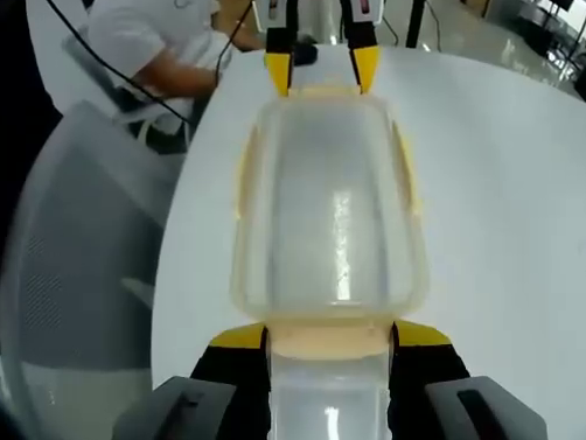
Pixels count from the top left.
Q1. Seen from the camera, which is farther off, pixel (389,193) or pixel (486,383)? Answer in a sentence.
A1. Depth comparison of pixel (389,193) and pixel (486,383): the farther is pixel (389,193).

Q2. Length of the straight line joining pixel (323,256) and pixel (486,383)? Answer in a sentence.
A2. The estimated distance from pixel (486,383) to pixel (323,256) is 5.8 inches.

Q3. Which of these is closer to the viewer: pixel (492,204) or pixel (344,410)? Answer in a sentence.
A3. Between pixel (492,204) and pixel (344,410), the lens is nearest to pixel (344,410).

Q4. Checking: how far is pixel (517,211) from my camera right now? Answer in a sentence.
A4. Relative to the camera, pixel (517,211) sits at a depth of 8.5 inches.

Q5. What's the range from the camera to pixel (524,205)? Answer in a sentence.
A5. The distance from the camera to pixel (524,205) comes out to 8.6 inches.

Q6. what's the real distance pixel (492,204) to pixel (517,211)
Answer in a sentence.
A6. Taking depth into account, pixel (492,204) and pixel (517,211) are 1.8 inches apart.

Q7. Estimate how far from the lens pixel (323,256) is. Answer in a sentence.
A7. The z-distance from the camera to pixel (323,256) is 7.4 inches.

